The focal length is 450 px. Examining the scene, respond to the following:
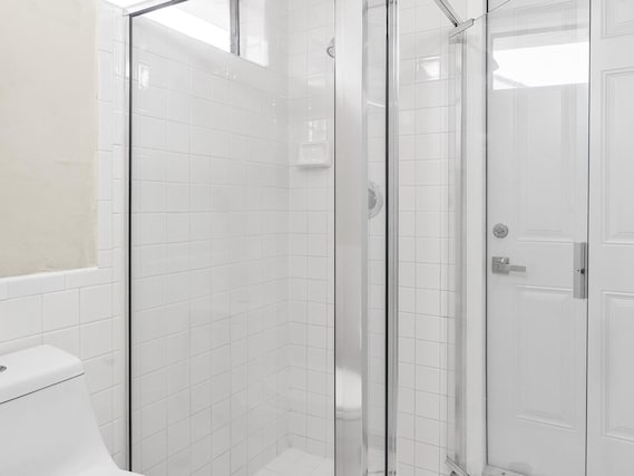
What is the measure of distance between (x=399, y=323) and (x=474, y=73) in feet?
2.65

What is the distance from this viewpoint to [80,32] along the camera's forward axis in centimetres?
125

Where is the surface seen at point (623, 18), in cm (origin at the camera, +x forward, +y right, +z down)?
(105, 74, -53)

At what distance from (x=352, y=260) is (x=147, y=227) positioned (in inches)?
27.4

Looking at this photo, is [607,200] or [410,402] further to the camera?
[410,402]

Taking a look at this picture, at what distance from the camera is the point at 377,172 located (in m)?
1.04

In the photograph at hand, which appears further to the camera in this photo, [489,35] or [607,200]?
[489,35]

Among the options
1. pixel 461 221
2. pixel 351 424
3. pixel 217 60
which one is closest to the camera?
pixel 351 424

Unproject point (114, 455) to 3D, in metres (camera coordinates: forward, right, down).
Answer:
(1.34, -0.60, 0.64)

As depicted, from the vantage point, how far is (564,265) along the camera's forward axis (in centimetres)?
118

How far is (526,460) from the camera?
128 centimetres

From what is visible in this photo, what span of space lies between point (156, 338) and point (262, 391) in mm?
396

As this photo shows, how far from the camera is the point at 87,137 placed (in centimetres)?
128

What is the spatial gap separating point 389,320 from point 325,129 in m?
0.49

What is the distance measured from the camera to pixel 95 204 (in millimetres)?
1308

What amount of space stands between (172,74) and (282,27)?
15.6 inches

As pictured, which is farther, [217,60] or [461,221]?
[461,221]

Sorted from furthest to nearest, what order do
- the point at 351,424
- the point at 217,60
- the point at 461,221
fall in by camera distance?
the point at 461,221 > the point at 217,60 > the point at 351,424

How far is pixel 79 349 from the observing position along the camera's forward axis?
1.26m

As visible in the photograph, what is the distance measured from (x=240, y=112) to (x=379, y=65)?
38cm

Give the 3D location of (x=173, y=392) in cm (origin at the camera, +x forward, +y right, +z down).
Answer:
(133, -42, 46)

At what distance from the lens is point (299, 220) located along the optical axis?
1081mm

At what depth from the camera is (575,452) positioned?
3.88 ft
